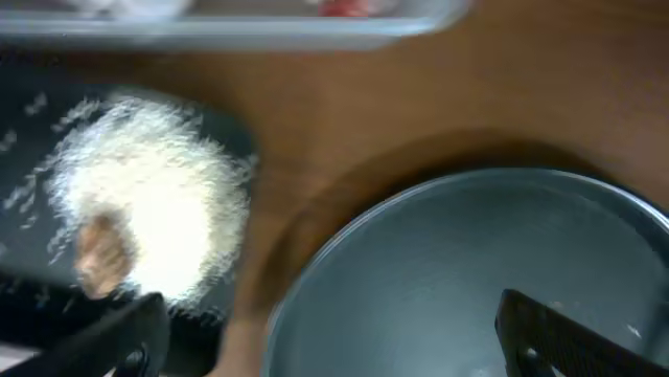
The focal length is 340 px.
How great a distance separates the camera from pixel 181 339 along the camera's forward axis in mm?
256

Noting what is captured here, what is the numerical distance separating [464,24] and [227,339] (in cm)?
29.0

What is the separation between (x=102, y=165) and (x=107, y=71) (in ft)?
0.207

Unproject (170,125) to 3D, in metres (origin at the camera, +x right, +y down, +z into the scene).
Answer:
(-0.112, -0.044, 0.228)

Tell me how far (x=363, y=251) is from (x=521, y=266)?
0.400 ft

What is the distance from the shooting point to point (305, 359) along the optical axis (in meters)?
0.268

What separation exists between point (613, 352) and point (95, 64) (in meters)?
0.287

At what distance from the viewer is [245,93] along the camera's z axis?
0.229 m

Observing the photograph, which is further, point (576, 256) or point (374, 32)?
point (576, 256)

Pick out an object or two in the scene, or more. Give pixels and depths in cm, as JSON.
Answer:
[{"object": "round tray", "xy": [470, 251], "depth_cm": 25.3}, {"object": "flat tray", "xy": [26, 126], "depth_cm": 22.8}]

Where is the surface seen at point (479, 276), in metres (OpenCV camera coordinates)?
(0.109, 0.066, 0.258)

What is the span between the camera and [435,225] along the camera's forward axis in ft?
0.810

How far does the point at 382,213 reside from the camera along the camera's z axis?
0.242 m

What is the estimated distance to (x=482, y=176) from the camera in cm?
23.1

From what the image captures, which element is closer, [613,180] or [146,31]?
[146,31]

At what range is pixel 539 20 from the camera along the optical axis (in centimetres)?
22.4

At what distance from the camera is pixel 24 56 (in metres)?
0.219
